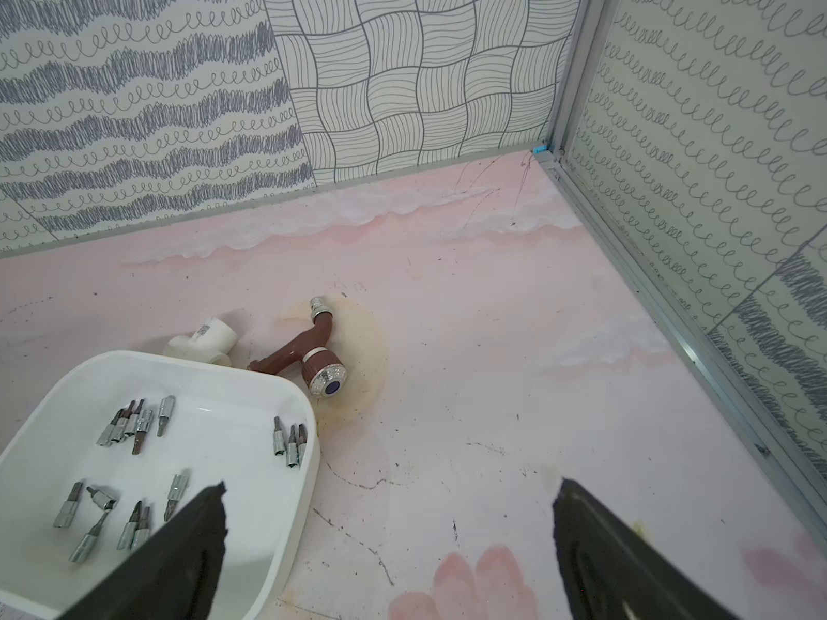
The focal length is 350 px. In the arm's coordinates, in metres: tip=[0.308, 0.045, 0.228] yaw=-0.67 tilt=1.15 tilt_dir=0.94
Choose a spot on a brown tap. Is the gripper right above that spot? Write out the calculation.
Brown tap: pixel (323, 371)
Going straight down, the gripper lands at: (415, 566)
Offset right in the picture ~ -0.075 m
Offset up in the picture ~ 0.133 m
Picture right, in the arm's axes = (cos(yaw), sin(yaw)) = (cos(-0.67), sin(-0.67)) = (0.784, -0.621)
Picture up, in the arm's axes = (-sin(yaw), cos(yaw)) = (0.621, 0.784)
Move = offset right * picture right + offset up * picture up = -0.075 * (0.784, -0.621) + 0.133 * (0.621, 0.784) = (0.024, 0.151) m
New position = tip + move = (0.308, 0.045) + (0.024, 0.151) = (0.332, 0.196) m
Length of the move = sqrt(0.024**2 + 0.151**2) = 0.153 m
Lined up (within 0.02 m)? 0.153 >= 0.02, so no
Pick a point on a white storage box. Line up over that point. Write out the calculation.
White storage box: pixel (13, 564)
Going straight down, the gripper lands at: (415, 566)
Offset right in the picture ~ -0.295 m
Offset up in the picture ~ -0.001 m
Picture right, in the arm's axes = (cos(yaw), sin(yaw)) = (cos(-0.67), sin(-0.67)) = (0.784, -0.621)
Picture up, in the arm's axes = (-sin(yaw), cos(yaw)) = (0.621, 0.784)
Move = offset right * picture right + offset up * picture up = -0.295 * (0.784, -0.621) + (-0.001) * (0.621, 0.784) = (-0.232, 0.182) m
New position = tip + move = (0.308, 0.045) + (-0.232, 0.182) = (0.076, 0.227) m
Length of the move = sqrt((-0.232)**2 + 0.182**2) = 0.295 m
Lined up before the move (within 0.02 m)? 0.295 >= 0.02, so no
